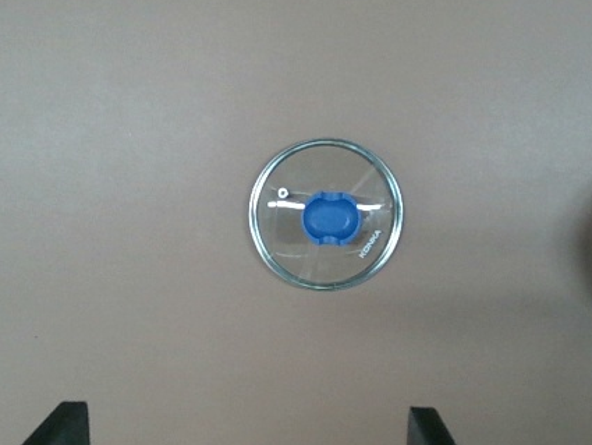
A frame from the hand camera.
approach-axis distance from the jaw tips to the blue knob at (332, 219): 40 cm
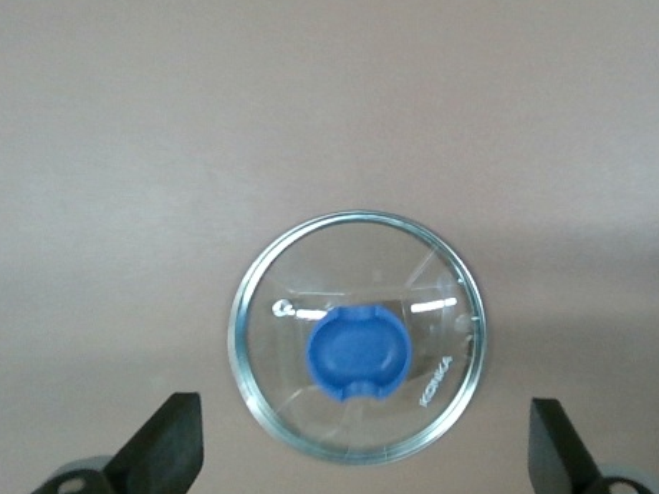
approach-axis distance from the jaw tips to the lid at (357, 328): 17 cm
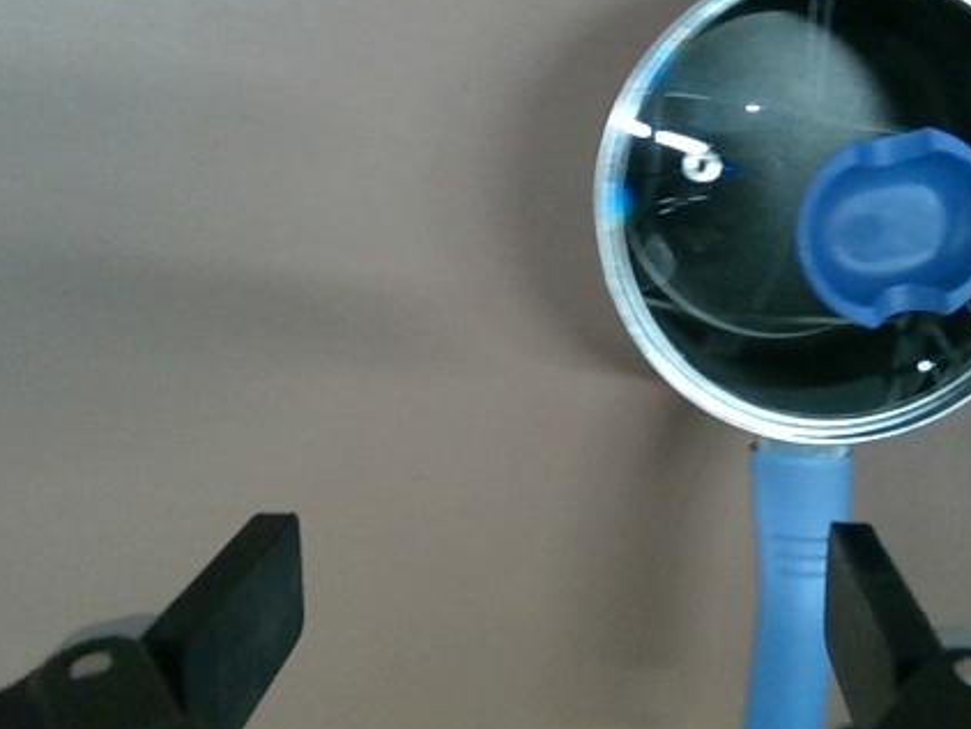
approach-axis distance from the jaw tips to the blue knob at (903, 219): 10 cm
